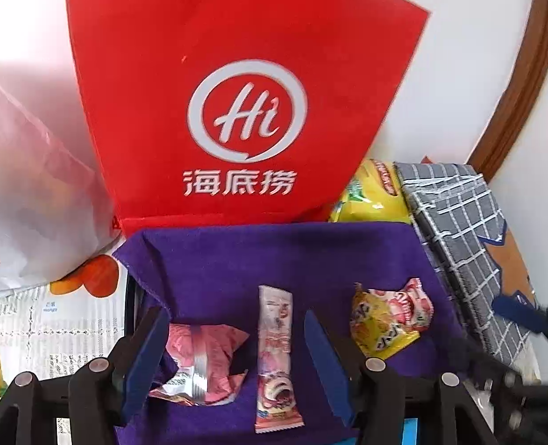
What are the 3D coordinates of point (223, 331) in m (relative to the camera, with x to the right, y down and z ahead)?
(-0.036, 0.082, 0.191)

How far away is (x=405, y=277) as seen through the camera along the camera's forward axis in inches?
11.80

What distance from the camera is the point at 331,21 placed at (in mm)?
133

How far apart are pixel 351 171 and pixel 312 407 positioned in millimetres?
215

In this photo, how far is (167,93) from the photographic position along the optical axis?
150 mm

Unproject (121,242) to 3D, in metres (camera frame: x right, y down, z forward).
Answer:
(-0.165, 0.021, 0.264)

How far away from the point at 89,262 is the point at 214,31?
247 mm

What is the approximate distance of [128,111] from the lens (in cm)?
14.9

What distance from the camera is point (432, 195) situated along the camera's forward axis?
36.5cm

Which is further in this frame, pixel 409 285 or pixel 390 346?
pixel 409 285

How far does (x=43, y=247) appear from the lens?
6.68 inches

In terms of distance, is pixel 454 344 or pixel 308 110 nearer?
pixel 308 110

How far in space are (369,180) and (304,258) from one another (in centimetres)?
14.5

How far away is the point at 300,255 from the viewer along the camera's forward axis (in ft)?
0.96

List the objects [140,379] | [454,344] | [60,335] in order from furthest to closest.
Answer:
1. [454,344]
2. [60,335]
3. [140,379]

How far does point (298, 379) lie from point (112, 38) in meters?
0.28

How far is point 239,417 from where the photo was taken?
179 millimetres

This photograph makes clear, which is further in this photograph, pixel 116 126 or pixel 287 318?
pixel 287 318

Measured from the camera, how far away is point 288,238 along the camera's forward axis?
28.3 centimetres

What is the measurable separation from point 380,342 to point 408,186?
215 millimetres

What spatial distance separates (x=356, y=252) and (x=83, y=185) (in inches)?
11.77

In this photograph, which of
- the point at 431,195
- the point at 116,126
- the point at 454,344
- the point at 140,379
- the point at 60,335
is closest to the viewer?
the point at 140,379

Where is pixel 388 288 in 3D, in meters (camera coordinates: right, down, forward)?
(0.134, 0.073, 0.289)
